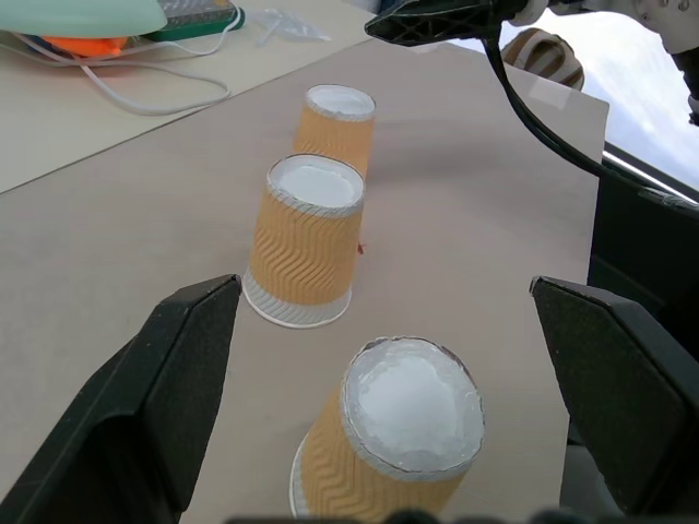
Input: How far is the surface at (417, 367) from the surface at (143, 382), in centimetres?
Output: They're about 11.4 centimetres apart.
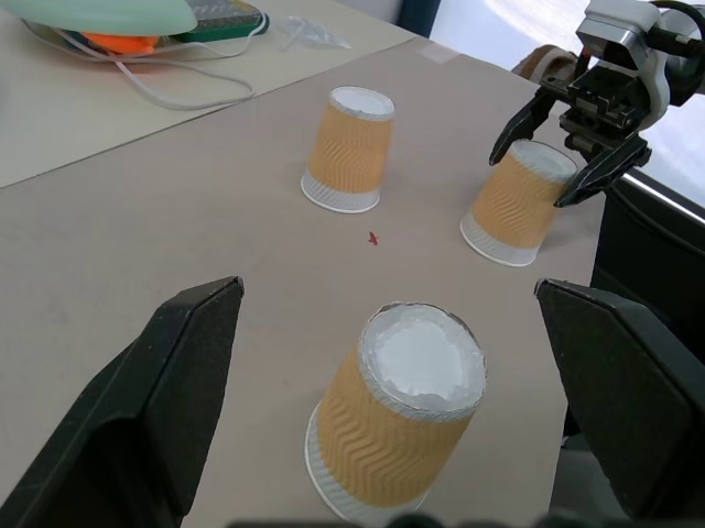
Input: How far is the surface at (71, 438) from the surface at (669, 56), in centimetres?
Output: They're about 41.3 centimetres apart.
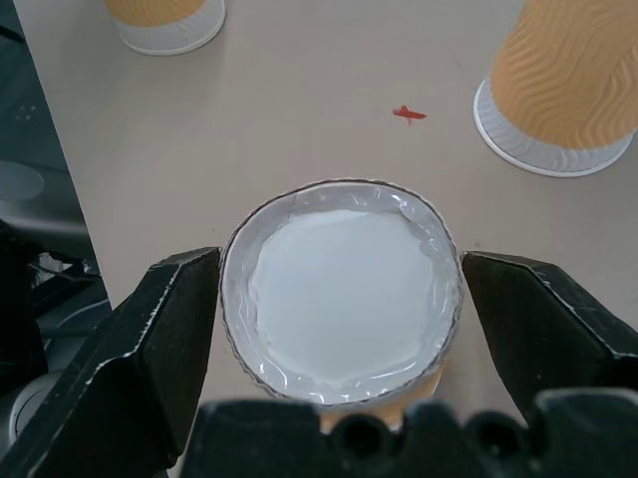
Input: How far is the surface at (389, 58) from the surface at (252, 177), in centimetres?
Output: They're about 10.6 centimetres apart.
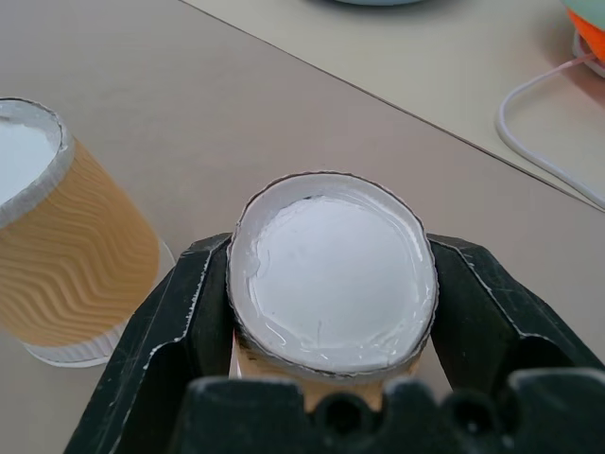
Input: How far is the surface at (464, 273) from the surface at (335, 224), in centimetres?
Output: They're about 3.1 centimetres apart.
